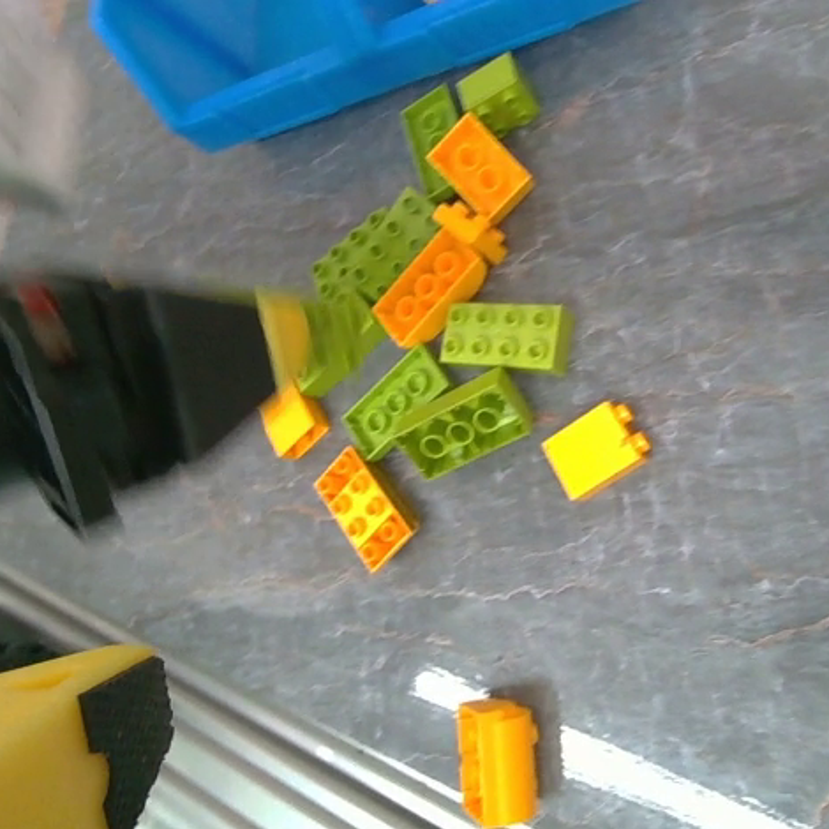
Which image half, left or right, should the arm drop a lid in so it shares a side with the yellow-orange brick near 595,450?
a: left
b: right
b
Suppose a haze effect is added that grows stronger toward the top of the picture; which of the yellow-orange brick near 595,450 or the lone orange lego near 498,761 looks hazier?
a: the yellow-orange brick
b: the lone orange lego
a
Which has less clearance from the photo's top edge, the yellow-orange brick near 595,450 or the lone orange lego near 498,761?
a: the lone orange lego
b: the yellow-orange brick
b
